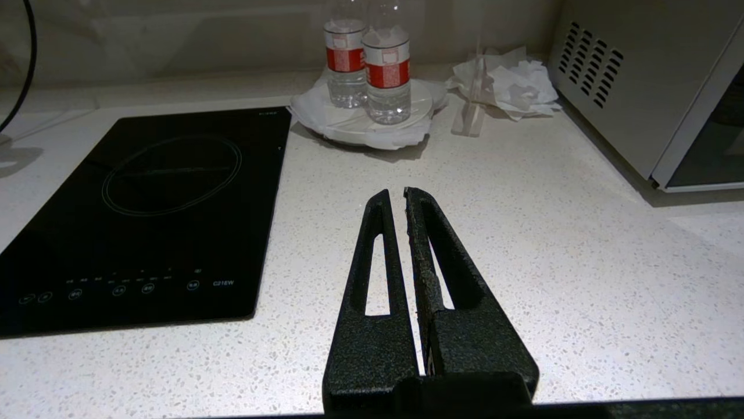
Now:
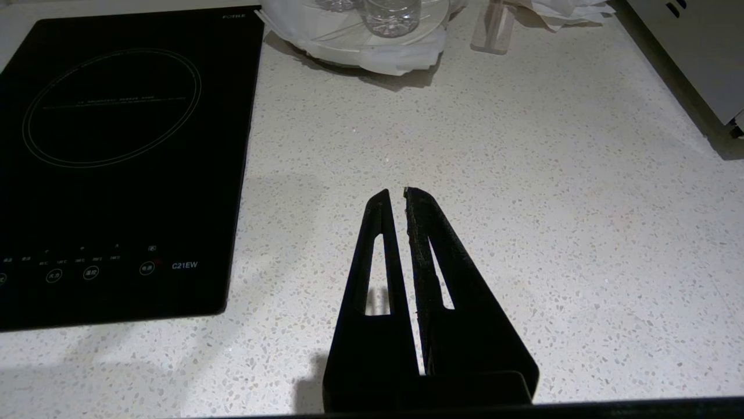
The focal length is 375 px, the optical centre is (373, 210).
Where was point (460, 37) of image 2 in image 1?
[443, 125]
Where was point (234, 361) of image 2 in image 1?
[260, 354]
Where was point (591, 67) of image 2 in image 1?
[545, 144]
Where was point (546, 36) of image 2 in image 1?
[510, 124]
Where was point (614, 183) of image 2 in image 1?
[567, 223]
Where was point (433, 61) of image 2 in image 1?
[421, 139]
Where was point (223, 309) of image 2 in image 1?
[252, 315]
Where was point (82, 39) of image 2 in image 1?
[151, 129]
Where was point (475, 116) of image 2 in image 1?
[455, 179]
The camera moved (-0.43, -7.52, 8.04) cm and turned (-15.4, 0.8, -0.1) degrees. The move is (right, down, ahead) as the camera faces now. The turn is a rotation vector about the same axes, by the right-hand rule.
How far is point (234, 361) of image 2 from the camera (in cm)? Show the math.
Same point in image 1: (260, 354)
Lens distortion: small
Corrected for the turn = (260, 354) rotated by (15.4, -0.8, 0.1) degrees = (261, 247)
Parallax in y = 247 − 361 = -114 px
Pixels from centre = 247 − 210 = 37 px
Depth = (focal length × move down − pixels from centre × move ahead) / parallax = (375 × (-7.52) − 37 × 8.04) / (-114) = (-2820 − 297.48) / (-114) = -3117.48 / (-114) = 27.3 cm
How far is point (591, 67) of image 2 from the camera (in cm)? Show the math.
Same point in image 1: (545, 144)
Lens distortion: small
Corrected for the turn = (545, 144) rotated by (15.4, -0.8, 0.1) degrees = (554, 33)
Parallax in x = 554 − 591 = -37 px
Pixels from centre = 554 − 373 = 181 px
Depth = (focal length × move right − pixels from centre × move ahead) / parallax = (375 × (-0.43) − 181 × 8.04) / (-37) = (-161.25 − 1455.24) / (-37) = -1616.49 / (-37) = 43.7 cm
